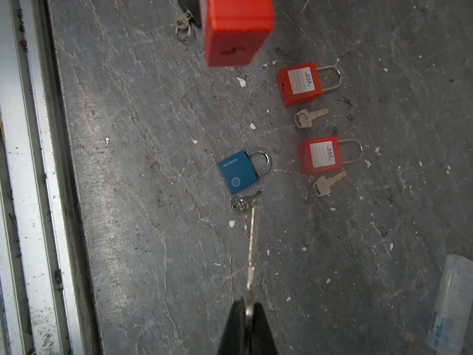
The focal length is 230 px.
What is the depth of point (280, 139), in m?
0.283
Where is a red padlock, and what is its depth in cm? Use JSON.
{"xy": [297, 79], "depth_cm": 27.1}
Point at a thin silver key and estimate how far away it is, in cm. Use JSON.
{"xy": [239, 203], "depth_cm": 26.6}
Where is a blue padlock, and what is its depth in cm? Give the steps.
Pixel: (239, 173)
Edges: (223, 179), (270, 156)
Span in the image = √((270 - 223)² + (179 - 156)²) = 52 px
Physical span ≈ 6.3 cm
Distance from the camera = focal length × physical span / span in the image = 230 × 6.3 / 52 = 27.9 cm
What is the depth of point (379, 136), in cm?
31.7
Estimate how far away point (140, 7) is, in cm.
25.5
